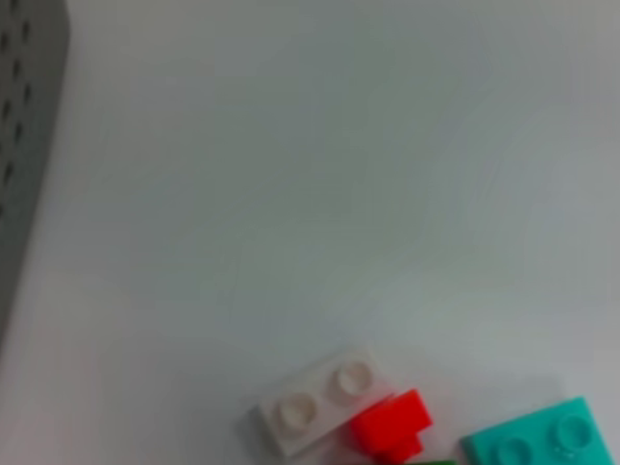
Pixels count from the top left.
Estimate the camera's range to the spot at <533, 455>. Use centimeters. Answer in JSON. Answer: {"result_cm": 19.1}
What depth would a depth sensor at the camera report for the spot at <252, 439>? Use centimeters. Answer in JSON. Answer: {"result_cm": 19.6}
Let me know the depth of the spot at <275, 449>. Use centimeters. Answer in JSON. Answer: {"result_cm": 19.5}
The spot at <525, 62> or the spot at <457, 430>, which one's closer? Answer in JSON. Answer: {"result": "spot at <457, 430>"}
Depth reading at the spot at <242, 303>? Use centimeters. Answer in JSON. Answer: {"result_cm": 20.7}
is the spot at <24, 32> further away than 13 centimetres from cam
Answer in JSON. Answer: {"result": true}
How far are the spot at <275, 449> and the spot at <252, 439> from each other? Use centimeters. Answer in JSON. Answer: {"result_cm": 0.6}
how far the spot at <533, 455> from the spot at <242, 303>
Use centimeters. Answer in JSON. Answer: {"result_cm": 7.9}
